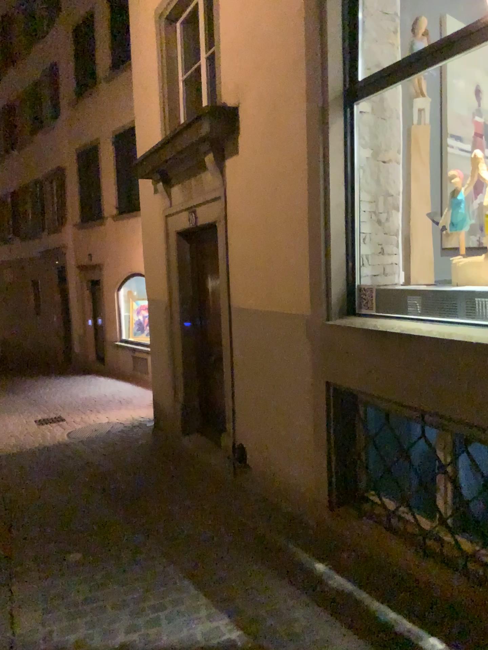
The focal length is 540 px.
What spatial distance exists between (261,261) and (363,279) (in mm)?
794

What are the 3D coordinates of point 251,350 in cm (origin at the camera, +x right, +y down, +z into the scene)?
(7, 26, 437)

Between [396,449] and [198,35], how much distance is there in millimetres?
4047

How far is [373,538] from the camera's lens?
3.14 m

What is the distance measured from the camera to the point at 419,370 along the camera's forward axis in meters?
2.67

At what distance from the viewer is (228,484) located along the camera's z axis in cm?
448

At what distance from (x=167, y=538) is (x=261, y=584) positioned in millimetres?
875

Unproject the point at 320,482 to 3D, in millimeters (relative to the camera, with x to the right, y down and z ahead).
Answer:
(508, 1082, 3559)

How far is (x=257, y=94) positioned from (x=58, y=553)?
341 cm

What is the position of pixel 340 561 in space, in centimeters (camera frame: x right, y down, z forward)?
(55, 138, 307)

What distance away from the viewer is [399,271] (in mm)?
3562

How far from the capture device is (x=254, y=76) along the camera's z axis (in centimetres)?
398

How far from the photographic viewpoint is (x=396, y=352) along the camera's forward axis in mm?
2807

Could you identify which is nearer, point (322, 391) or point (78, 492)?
point (322, 391)

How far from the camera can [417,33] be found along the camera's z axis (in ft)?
13.0

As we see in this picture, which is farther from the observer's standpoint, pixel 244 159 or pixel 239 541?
pixel 244 159

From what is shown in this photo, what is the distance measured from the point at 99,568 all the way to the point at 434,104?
3495 millimetres

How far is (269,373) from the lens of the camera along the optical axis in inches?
162

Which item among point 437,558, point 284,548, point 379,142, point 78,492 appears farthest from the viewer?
point 78,492

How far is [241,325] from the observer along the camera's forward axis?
452cm

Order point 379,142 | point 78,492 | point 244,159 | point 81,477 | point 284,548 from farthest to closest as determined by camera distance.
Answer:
point 81,477 → point 78,492 → point 244,159 → point 379,142 → point 284,548

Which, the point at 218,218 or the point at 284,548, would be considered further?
the point at 218,218

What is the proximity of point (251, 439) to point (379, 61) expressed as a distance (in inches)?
119
